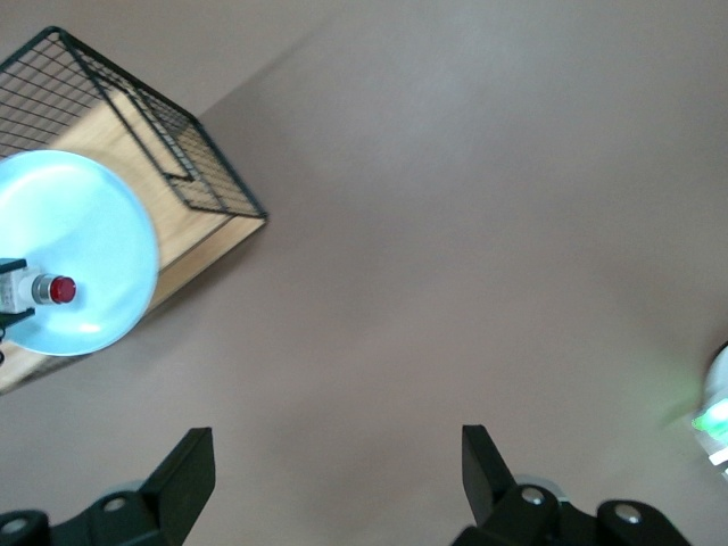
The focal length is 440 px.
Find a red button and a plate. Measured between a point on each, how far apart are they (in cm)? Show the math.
Red button: pixel (61, 290), depth ≈ 39.8 cm
Plate: pixel (72, 218), depth ≈ 39.8 cm
Offset across the image ≈ 6.6 cm
Depth offset = 39.8 − 39.8 = 0.0 cm
Distance = √(offset across the image² + depth offset²) = √(6.6² + 0.0²) = 6.6 cm
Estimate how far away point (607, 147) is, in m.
0.54
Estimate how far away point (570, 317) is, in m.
0.57
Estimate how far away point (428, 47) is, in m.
0.53
